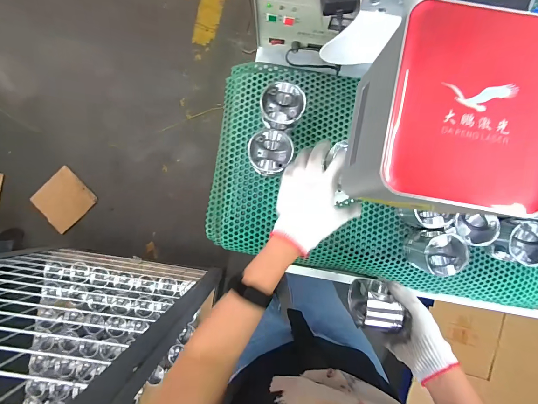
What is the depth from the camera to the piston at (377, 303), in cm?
46.6
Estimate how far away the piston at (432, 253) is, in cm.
52.1
